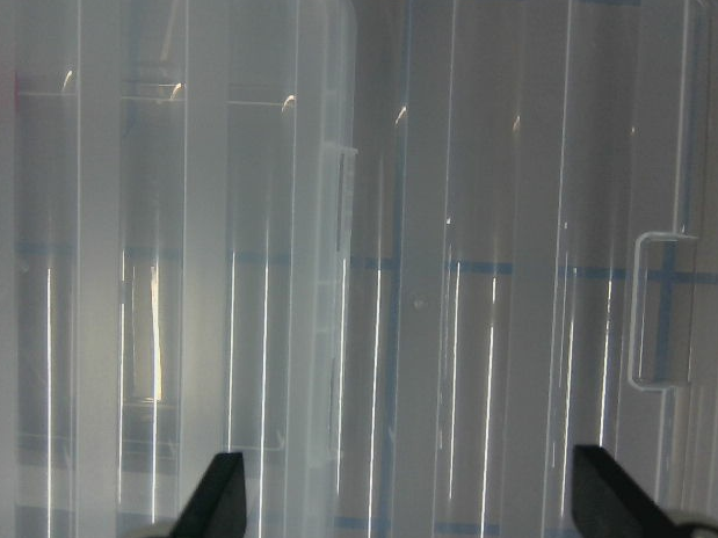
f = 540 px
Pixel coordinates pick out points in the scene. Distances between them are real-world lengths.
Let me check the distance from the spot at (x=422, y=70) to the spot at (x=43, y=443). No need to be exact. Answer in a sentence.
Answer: The spot at (x=43, y=443) lies at a distance from the spot at (x=422, y=70) of about 47 cm.
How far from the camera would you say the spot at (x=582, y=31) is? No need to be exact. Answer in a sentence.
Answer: As far as I can tell, the spot at (x=582, y=31) is 46 cm from the camera.
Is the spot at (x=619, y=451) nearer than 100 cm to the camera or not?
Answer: yep
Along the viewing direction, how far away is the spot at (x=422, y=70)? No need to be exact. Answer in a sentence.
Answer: Relative to the camera, the spot at (x=422, y=70) sits at a depth of 47 cm.
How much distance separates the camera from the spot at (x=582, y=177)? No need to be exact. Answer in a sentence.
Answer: Along the camera's viewing axis, the spot at (x=582, y=177) is 47 cm out.
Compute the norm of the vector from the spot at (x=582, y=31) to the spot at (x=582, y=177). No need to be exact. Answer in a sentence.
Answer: From the spot at (x=582, y=31) to the spot at (x=582, y=177) it is 13 cm.
